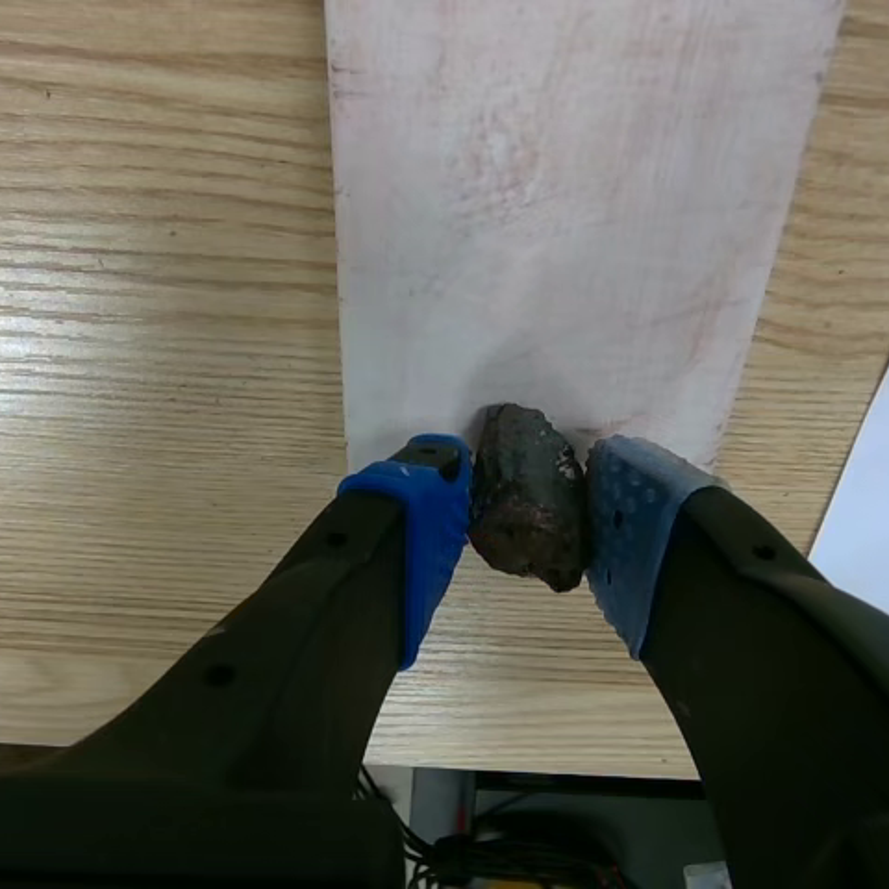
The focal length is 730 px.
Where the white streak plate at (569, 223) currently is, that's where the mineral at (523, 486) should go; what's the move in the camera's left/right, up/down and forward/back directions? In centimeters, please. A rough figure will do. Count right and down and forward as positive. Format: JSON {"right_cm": 0, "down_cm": -4, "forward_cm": -2}
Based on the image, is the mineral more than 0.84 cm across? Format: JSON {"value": true}
